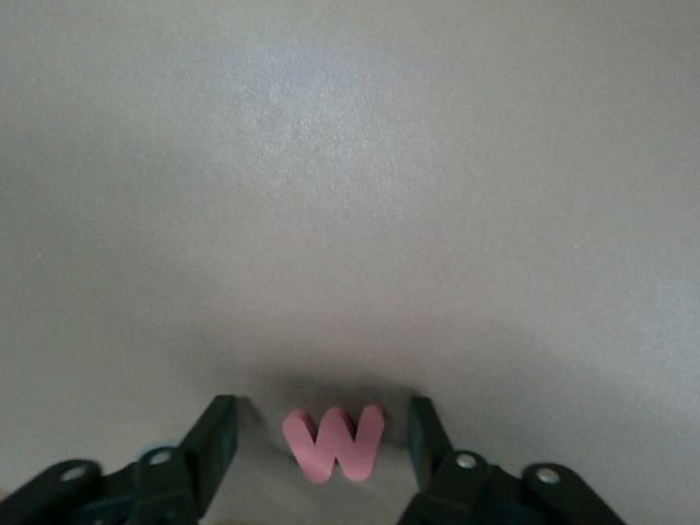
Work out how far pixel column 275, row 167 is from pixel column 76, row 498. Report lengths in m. Looks like 0.113 metres.
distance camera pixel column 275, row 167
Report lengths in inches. Depth: 6.1 inches.
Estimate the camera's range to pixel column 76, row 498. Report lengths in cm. It's roughly 9.6 centimetres from the lens.
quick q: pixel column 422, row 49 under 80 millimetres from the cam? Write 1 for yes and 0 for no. 0
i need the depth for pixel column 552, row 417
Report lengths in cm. Its depth is about 14.8 centimetres.
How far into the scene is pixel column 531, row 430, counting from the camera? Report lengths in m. That's 0.149 metres.
